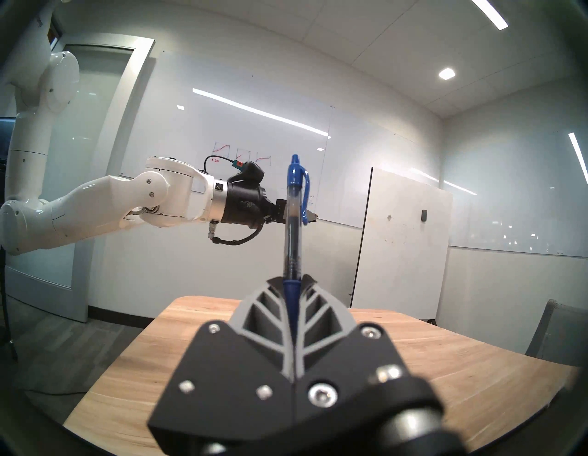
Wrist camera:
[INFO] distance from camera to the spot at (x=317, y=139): 2.23 m
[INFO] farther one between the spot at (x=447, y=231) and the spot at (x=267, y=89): The spot at (x=447, y=231)
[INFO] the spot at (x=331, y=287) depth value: 2.27 m
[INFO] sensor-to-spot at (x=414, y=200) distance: 2.24 m
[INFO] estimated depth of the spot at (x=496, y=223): 2.04 m
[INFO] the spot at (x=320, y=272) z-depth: 2.23 m
